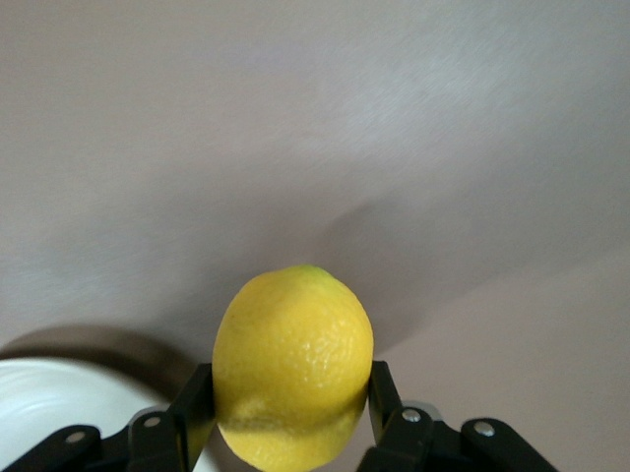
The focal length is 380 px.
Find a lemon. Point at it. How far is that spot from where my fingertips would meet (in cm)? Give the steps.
Where the fingertips would meet: pixel (292, 376), depth ≈ 16.4 cm
Lemon: pixel (291, 354), depth ≈ 12.5 cm
Ahead = object depth - fingertip depth = 12.5 - 16.4 = -3.9 cm
Right of the fingertips ≈ 0.2 cm
Down from the fingertips ≈ -2.1 cm
Total distance = √(ahead² + right² + down²) = √((-3.9)² + 0.2² + (-2.1)²) = 4.4 cm
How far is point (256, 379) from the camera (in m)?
0.12
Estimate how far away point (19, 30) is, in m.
0.19
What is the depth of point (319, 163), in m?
0.20
